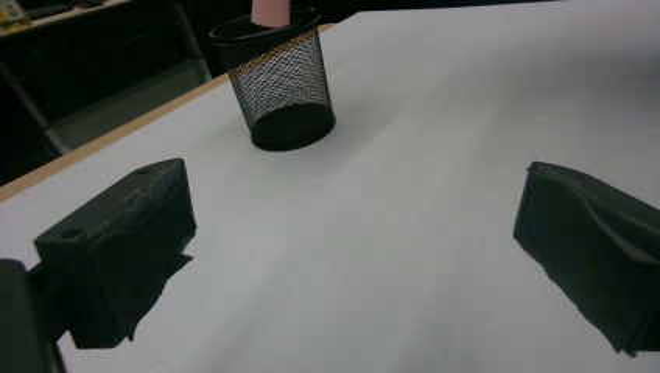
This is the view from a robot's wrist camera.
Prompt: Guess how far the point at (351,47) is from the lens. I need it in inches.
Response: 20.1

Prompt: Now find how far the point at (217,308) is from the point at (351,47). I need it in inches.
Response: 17.3

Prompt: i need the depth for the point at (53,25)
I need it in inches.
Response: 35.1

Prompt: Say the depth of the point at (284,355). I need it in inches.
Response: 6.1

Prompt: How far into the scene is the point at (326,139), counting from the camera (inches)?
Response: 12.0

